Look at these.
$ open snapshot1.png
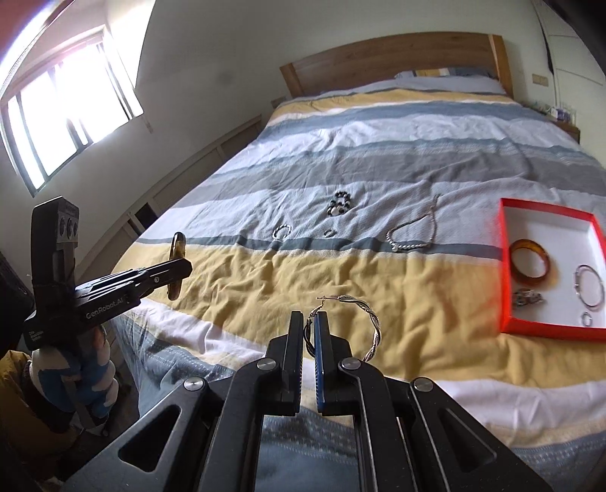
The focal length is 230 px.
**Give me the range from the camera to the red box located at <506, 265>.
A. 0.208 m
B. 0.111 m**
A. 0.208 m

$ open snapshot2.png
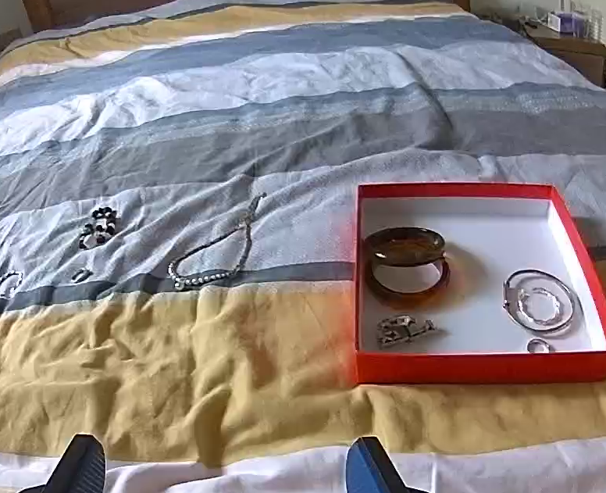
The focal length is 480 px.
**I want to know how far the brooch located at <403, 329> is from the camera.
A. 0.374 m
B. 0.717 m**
A. 0.374 m

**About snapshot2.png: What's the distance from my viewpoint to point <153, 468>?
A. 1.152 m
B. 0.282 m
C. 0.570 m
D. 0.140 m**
B. 0.282 m

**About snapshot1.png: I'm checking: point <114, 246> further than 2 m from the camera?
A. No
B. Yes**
A. No

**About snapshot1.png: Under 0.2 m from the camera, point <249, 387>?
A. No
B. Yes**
B. Yes

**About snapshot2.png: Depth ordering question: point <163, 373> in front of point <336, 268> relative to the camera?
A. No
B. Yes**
B. Yes

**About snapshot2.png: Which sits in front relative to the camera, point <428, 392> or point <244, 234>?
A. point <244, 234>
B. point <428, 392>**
B. point <428, 392>

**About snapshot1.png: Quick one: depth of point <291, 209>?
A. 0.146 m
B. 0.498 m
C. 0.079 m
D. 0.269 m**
B. 0.498 m

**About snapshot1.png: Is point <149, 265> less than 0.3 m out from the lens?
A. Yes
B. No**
B. No

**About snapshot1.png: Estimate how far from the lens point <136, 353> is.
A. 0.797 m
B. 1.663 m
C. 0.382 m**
C. 0.382 m

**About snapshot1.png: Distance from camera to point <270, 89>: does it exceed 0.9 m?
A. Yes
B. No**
A. Yes

